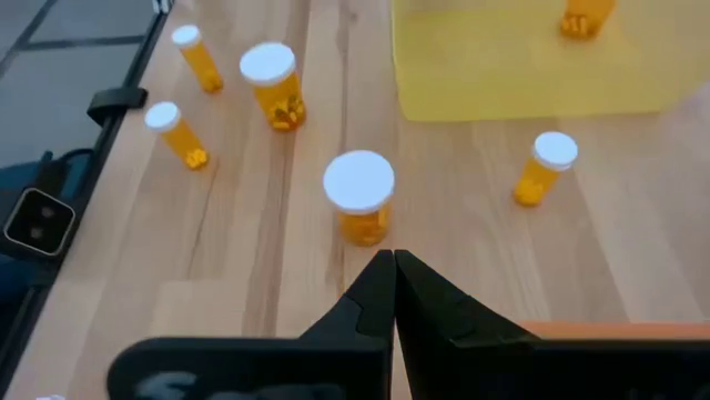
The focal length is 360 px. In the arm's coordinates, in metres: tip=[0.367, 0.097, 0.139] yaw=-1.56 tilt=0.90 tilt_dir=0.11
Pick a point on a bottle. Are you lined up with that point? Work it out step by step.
Bottle: pixel (267, 65)
Going straight down, the gripper lands at: (400, 345)
Gap right in the picture ≈ -0.094 m
Gap up in the picture ≈ 0.200 m
Picture right, in the arm's axes = (cos(yaw), sin(yaw)) = (cos(-1.56), sin(-1.56)) = (0.011, -1.000)
Picture up, in the arm's axes = (-sin(yaw), cos(yaw)) = (1.000, 0.011)
Move = gap right × picture right + gap up × picture up = -0.094 × (0.011, -1.000) + 0.200 × (1.000, 0.011) = (0.199, 0.096) m
Target = tip + move = (0.367, 0.097) + (0.199, 0.096) = (0.566, 0.193) m
Length of the move = √(0.199² + 0.096²) = 0.221 m
Lined up (within 0.02 m)? 0.221 ≥ 0.02, so no
